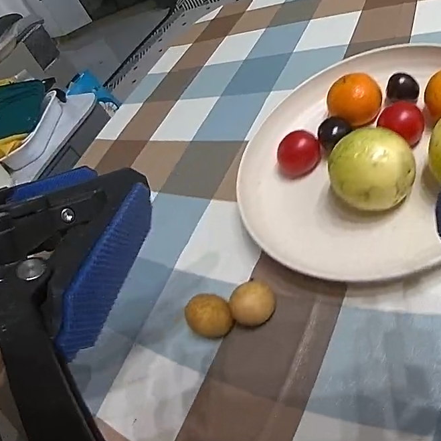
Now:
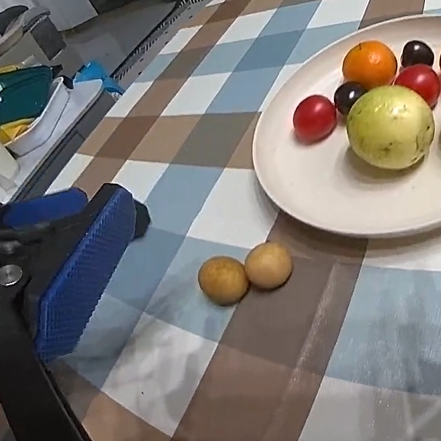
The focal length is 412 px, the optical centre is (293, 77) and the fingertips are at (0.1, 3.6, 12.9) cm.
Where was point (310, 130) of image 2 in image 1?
[294, 165]
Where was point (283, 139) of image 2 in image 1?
[267, 173]
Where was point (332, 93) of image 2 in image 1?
[316, 127]
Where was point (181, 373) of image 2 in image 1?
[170, 402]
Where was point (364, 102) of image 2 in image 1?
[345, 144]
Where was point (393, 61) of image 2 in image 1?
[378, 94]
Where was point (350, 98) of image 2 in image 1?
[334, 135]
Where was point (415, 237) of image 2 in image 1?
[394, 282]
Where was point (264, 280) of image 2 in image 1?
[247, 319]
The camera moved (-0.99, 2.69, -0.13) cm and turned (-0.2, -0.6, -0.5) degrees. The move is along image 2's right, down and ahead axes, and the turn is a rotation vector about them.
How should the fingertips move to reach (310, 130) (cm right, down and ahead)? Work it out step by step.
Same point in image 1: (294, 165)
Lens distortion: small
Without the rotation = (294, 165) rotated by (0.2, 0.6, 0.5) degrees = (298, 164)
Disparity in y = 164 - 130 = 34 px
Pixels from centre = 164 - 77 = 87 px
Depth = (focal length * move down - pixels from centre * move ahead) / disparity = (412 * 2.69 - 87 * (-0.13)) / 34 = (1108.28 - (-11.31)) / 34 = 1119.59 / 34 = 32.9 cm
Right of the camera = (x - centre x) * depth / focal length = (310 - 293) * 32.9 / 412 = 1.4 cm
Down from the camera = (y - centre y) * depth / focal length = (130 - 77) * 32.9 / 412 = 4.2 cm
From the fingertips = (right, down, depth) - fingertips = (1.4, 4.2, 32.9) - (0.1, 3.6, 12.9) = (1.3, 0.6, 20.0) cm
Is that point where the fingertips would close? no
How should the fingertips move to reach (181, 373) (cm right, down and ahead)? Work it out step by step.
Same point in image 1: (170, 402)
Lens distortion: too large to triangulate
Depth by eye: about 20.4 cm
Right of the camera: about -7.2 cm
Down from the camera: about 18.9 cm
From the fingertips = (right, down, depth) - fingertips = (-7.2, 18.9, 20.4) - (0.1, 3.6, 12.9) = (-7.3, 15.3, 7.5) cm
Is that point where the fingertips would close? no
